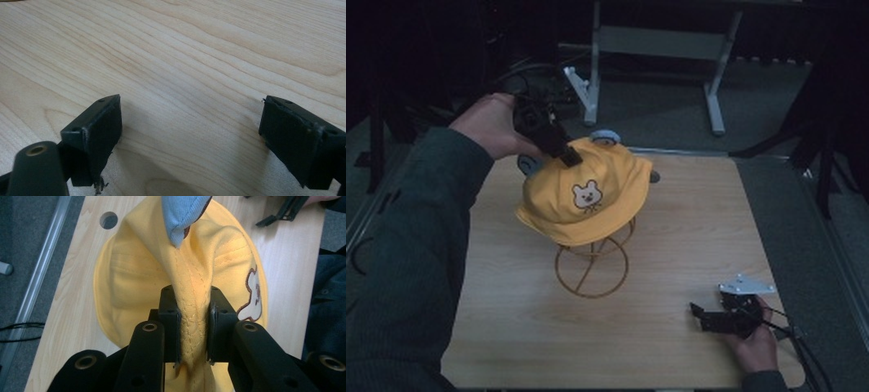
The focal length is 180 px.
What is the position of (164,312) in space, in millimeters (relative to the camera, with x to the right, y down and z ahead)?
(-4, 9, 80)

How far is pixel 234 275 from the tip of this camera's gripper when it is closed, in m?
0.053

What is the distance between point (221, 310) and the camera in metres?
0.082

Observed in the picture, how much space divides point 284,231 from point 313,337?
252 mm

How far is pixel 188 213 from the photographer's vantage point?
0.275ft

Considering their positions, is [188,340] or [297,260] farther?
[297,260]

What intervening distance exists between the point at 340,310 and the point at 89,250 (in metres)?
0.589

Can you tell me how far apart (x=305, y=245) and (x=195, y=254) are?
43.1 centimetres

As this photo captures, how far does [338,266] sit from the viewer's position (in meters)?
0.414

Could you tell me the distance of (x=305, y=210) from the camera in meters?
0.421

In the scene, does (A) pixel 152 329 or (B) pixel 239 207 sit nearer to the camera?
(A) pixel 152 329

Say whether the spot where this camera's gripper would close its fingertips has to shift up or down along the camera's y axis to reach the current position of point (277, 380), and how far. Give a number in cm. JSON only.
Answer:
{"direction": "down", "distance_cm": 1.6}

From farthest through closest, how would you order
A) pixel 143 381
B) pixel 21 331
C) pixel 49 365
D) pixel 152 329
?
1. pixel 21 331
2. pixel 49 365
3. pixel 152 329
4. pixel 143 381

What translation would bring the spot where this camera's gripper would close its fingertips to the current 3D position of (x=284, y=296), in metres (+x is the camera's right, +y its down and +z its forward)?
(0.243, -0.001, 0.285)

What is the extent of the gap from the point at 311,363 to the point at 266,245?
1.393ft

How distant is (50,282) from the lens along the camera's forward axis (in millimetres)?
1138

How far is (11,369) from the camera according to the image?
109.7cm

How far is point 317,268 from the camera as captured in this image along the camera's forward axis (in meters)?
0.441

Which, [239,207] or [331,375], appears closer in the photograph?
[331,375]

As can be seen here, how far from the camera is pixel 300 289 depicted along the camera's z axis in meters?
0.398

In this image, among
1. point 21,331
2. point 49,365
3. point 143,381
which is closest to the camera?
point 143,381

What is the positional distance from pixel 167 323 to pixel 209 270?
38mm

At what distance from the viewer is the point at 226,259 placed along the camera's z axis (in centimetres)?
14.0

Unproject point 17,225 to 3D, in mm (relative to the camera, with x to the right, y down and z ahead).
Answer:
(-1069, -470, 1210)

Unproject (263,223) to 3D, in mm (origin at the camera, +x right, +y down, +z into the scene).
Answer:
(208, -164, 407)

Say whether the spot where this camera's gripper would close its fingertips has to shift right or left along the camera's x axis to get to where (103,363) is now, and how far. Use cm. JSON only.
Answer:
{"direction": "left", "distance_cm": 3.2}

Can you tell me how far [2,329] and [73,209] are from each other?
90.2cm
